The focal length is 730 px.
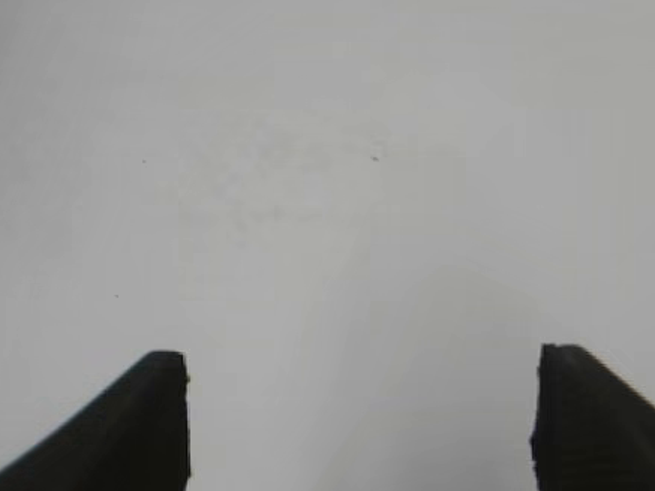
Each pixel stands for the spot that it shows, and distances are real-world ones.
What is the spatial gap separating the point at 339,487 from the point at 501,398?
9.0cm

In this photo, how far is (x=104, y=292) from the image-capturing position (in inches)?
15.85

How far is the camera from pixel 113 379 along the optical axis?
1.214 ft

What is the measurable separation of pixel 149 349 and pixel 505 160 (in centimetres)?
24.1

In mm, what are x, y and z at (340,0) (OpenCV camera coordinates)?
(11, -186, 562)

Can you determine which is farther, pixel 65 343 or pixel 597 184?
pixel 597 184

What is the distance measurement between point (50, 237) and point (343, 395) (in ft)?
0.633

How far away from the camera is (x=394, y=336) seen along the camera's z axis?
381 mm

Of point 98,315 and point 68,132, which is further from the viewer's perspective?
point 68,132

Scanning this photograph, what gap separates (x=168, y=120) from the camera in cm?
48.5

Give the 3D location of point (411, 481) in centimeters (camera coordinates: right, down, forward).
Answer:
(3.8, 10.8, 33.4)

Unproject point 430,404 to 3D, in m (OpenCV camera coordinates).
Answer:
(0.051, 0.078, 0.357)

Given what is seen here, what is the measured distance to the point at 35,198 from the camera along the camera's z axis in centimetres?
44.5

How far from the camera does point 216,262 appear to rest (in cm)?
41.3

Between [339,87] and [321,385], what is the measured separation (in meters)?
0.224

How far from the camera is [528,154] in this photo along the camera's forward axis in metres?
0.460

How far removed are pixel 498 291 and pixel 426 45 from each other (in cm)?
21.5

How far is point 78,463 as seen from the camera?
0.284 ft

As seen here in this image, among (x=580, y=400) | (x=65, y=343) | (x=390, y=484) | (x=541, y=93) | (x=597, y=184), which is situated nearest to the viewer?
(x=580, y=400)

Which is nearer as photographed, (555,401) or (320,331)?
(555,401)

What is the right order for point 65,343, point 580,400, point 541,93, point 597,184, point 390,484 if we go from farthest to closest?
point 541,93 > point 597,184 > point 65,343 > point 390,484 > point 580,400

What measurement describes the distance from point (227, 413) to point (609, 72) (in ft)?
1.150

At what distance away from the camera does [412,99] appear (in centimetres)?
49.3
